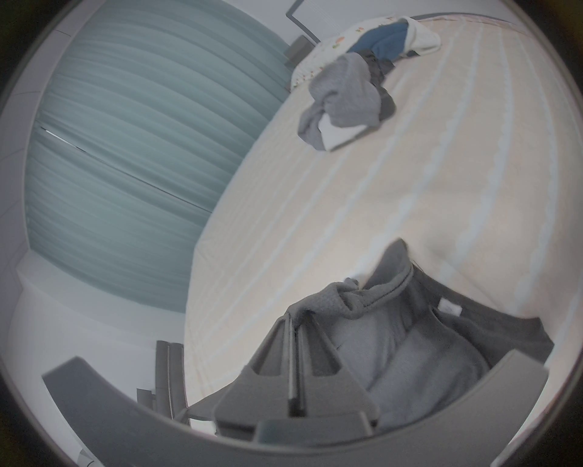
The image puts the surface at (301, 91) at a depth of 70.7 cm.
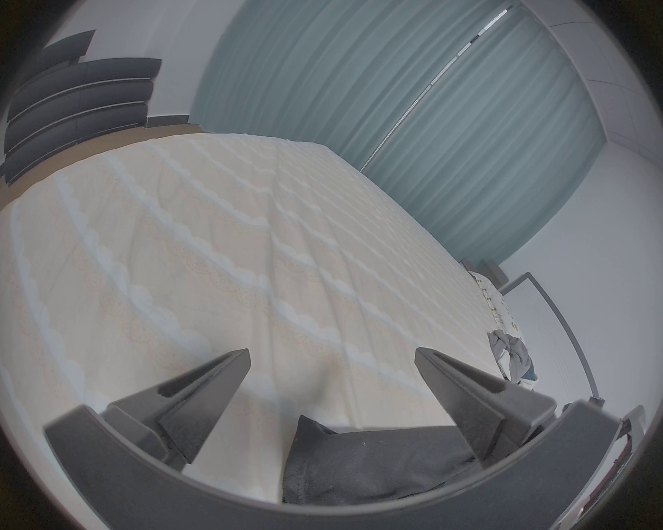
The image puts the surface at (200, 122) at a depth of 113.6 cm.
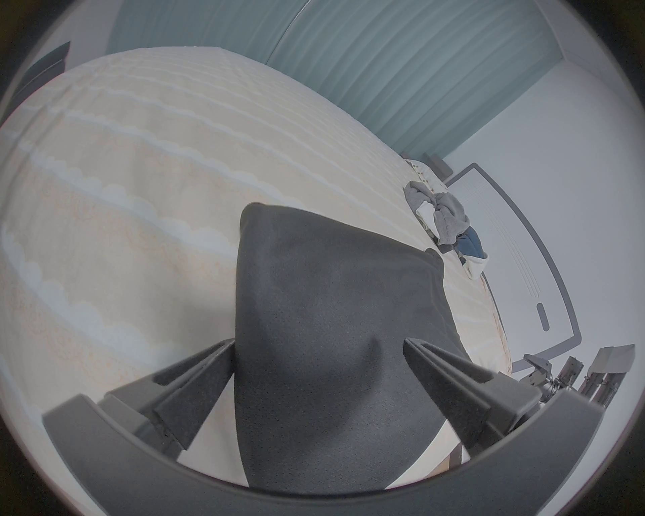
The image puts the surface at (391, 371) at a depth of 12.4 cm.
